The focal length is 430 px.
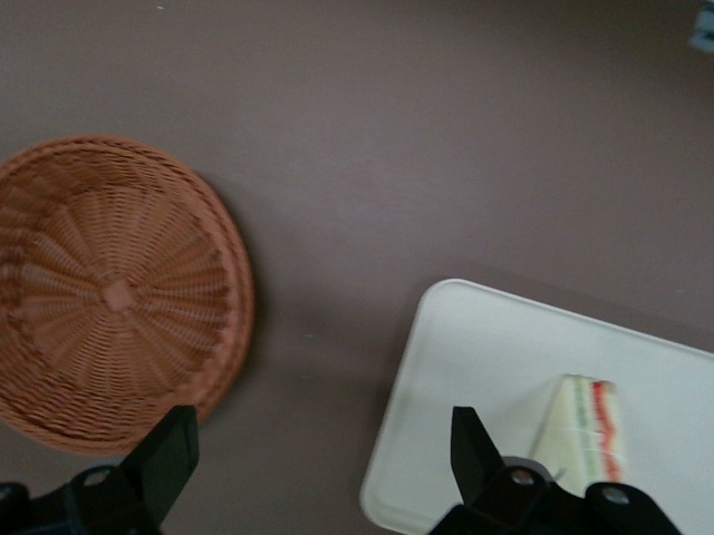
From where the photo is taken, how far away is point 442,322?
428 mm

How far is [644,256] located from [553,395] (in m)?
0.161

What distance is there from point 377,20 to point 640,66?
0.831 feet

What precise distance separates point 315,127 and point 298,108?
0.025 meters

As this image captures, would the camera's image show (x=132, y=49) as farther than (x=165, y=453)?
Yes

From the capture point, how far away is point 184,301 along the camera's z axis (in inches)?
16.79

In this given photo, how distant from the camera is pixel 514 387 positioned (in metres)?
0.430

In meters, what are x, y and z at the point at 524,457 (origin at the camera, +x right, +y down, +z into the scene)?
(0.166, 0.186, 0.434)

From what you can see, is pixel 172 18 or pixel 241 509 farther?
pixel 241 509

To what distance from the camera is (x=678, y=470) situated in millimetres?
428

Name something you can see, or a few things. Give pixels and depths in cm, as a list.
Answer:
- tray (469, 367): 43.0 cm

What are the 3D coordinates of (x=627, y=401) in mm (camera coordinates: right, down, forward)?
(265, 127, 426)

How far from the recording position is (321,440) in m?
0.444

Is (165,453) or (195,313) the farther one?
(195,313)

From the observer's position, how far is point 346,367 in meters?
0.438

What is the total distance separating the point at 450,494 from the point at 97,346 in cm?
38.7

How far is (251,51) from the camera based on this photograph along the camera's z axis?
422 mm

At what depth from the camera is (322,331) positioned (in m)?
0.437
